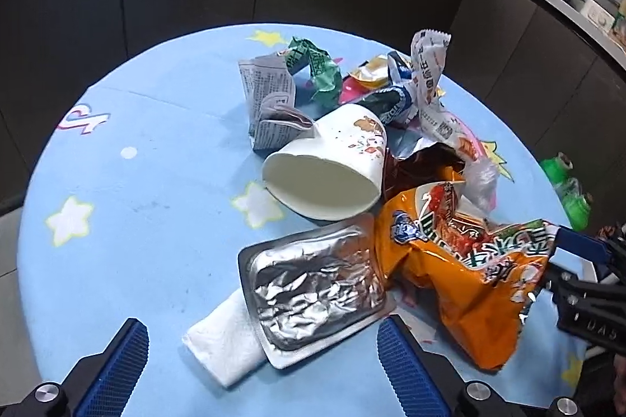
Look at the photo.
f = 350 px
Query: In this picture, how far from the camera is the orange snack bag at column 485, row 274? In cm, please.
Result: 17.4 centimetres
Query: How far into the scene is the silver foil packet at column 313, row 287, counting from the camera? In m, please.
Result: 0.189 metres
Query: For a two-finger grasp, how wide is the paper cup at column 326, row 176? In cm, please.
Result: 8.6 centimetres
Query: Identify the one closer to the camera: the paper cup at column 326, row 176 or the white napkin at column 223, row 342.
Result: the white napkin
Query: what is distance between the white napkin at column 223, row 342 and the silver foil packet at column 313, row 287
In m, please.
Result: 0.058 metres
